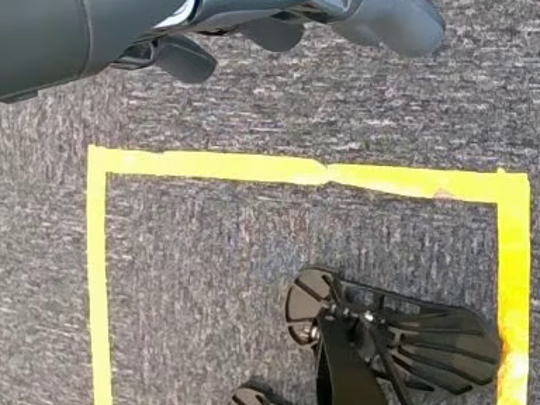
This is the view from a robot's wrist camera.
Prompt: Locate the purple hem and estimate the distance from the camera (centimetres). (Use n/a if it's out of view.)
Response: n/a

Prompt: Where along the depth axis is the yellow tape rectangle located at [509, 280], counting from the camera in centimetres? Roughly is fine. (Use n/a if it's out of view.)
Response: 67

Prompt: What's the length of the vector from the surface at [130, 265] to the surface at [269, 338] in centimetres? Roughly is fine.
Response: 24

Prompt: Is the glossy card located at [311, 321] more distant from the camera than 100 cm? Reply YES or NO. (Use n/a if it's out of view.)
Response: n/a

